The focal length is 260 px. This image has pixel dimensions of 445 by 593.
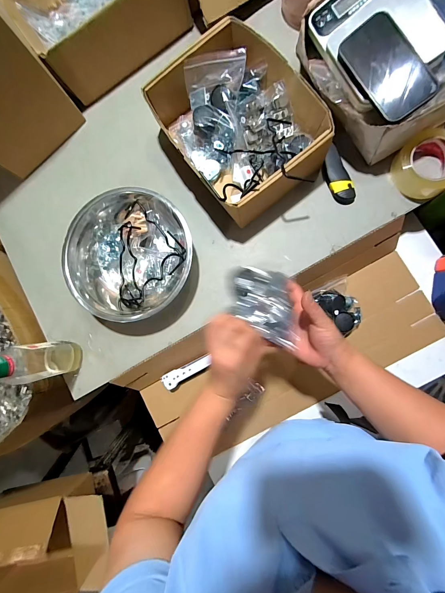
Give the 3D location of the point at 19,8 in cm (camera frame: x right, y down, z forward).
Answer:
(-45.6, -64.6, 60.0)

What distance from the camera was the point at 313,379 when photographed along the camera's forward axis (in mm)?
584

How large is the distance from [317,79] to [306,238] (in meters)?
0.291

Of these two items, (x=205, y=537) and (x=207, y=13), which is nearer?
(x=205, y=537)

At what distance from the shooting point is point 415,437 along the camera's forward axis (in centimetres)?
33.0

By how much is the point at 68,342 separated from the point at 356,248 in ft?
2.057

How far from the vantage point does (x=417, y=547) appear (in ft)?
0.585

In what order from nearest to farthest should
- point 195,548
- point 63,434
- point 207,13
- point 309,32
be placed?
point 195,548, point 309,32, point 207,13, point 63,434

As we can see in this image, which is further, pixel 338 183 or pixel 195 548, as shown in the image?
pixel 338 183

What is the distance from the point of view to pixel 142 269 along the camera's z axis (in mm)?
539

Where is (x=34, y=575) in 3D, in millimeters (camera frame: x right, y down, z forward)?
(-612, 906, 849)

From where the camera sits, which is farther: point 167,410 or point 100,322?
point 167,410

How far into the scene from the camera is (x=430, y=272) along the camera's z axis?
1.920ft

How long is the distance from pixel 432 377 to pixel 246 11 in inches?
34.40

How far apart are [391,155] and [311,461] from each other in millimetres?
562

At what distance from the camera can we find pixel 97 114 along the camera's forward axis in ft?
1.999

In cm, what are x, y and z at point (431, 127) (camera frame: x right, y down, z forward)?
(38.8, -31.5, 49.3)

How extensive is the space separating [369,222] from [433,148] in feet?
0.606

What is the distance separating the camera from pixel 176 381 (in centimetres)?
60.3

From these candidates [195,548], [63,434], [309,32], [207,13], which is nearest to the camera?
[195,548]

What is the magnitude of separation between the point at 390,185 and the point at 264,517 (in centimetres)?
59.1

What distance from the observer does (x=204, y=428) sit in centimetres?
36.8

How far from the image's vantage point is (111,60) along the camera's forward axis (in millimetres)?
573
